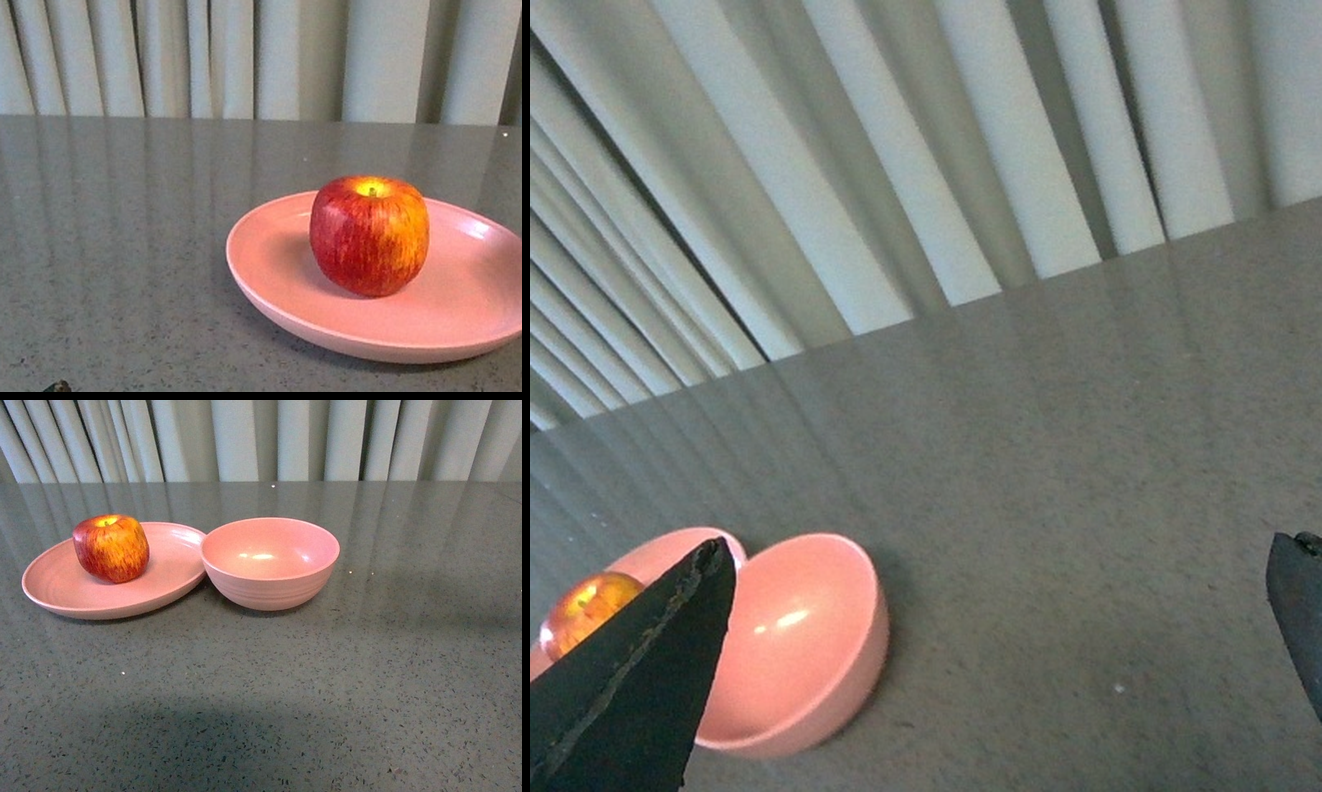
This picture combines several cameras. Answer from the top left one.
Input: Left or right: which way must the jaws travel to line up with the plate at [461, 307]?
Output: right
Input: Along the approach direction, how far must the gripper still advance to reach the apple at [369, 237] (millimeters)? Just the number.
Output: 200
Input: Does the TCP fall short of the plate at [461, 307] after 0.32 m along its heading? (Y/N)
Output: N.
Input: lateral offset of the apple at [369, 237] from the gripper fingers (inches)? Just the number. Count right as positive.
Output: 2
